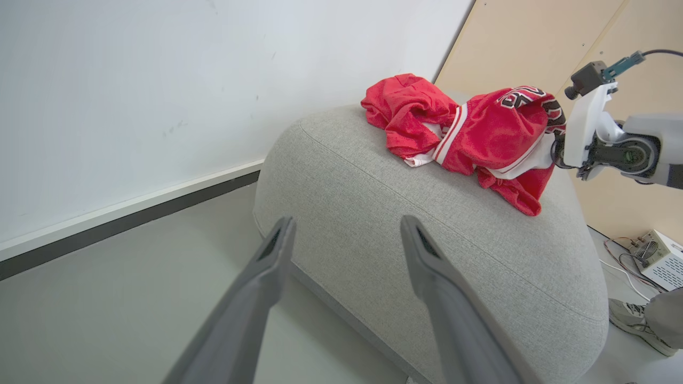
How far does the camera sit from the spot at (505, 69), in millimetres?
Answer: 1321 mm
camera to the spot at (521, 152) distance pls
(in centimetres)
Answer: 32.0 cm
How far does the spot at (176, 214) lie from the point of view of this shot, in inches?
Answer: 23.5 in
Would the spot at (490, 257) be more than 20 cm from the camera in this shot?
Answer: yes
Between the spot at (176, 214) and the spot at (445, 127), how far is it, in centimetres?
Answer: 59.5 cm
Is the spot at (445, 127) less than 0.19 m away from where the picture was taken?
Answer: no
